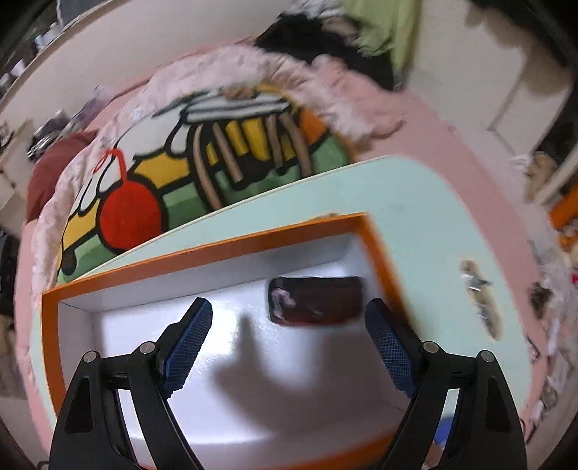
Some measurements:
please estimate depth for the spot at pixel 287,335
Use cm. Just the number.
14.3
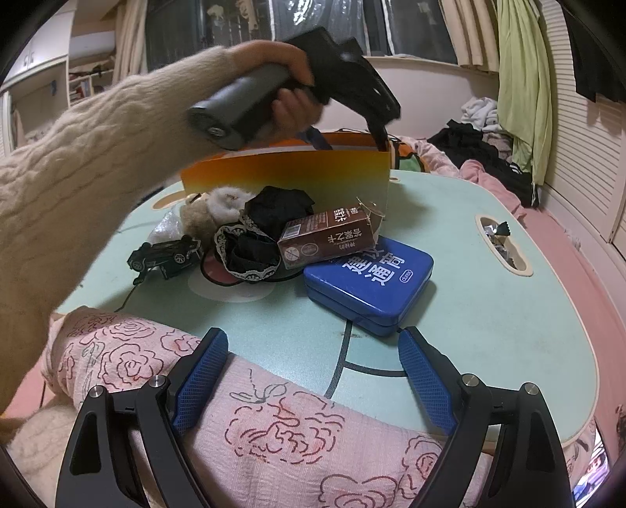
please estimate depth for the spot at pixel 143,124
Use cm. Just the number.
9.6
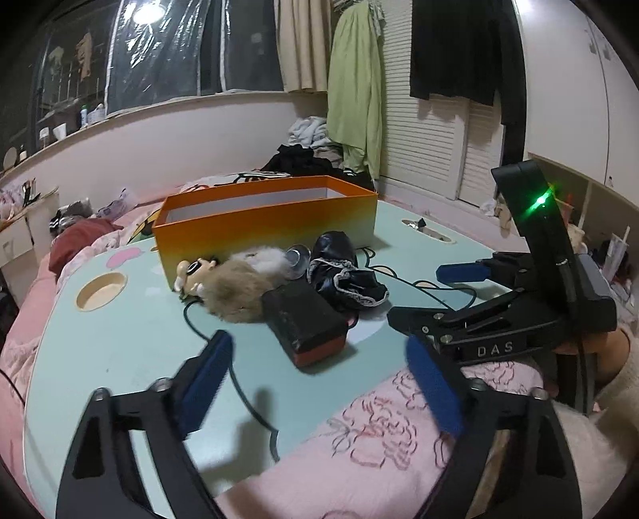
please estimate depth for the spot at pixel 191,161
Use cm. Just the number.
119.6
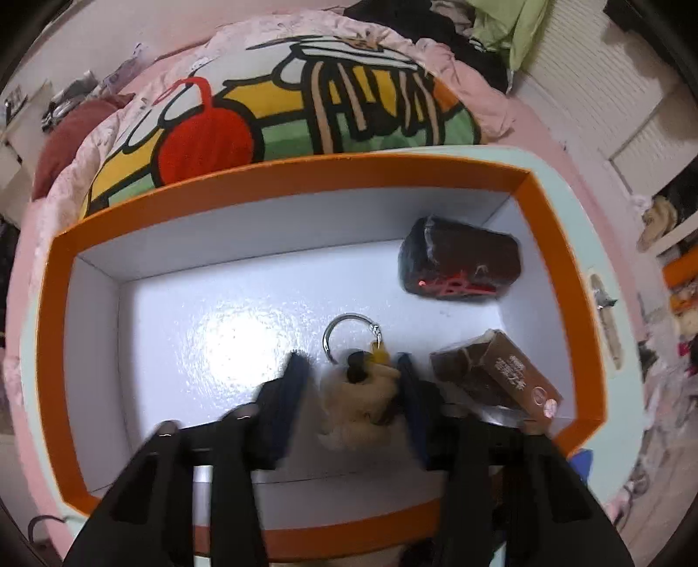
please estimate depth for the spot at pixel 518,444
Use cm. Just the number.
6.1
